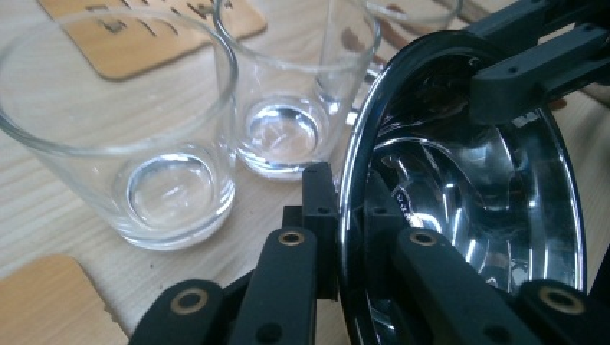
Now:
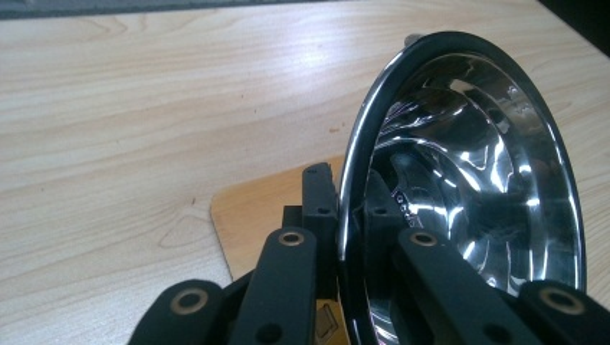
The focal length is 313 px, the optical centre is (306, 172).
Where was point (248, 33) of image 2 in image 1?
out of view
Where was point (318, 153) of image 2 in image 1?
out of view
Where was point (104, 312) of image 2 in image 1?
out of view
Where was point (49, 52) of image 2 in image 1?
out of view
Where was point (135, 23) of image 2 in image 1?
out of view
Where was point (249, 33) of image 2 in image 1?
out of view
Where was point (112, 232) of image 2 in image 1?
out of view
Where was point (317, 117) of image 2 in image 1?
out of view
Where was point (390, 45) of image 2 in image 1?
out of view
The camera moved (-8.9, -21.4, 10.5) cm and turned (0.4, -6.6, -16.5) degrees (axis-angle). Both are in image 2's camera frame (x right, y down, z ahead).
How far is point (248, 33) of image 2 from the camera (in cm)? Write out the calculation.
Match in image 1: out of view, so can't triangulate
Depth: about 25.3 cm
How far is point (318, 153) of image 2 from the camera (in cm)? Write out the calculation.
Match in image 1: out of view, so can't triangulate
Depth: about 20.4 cm
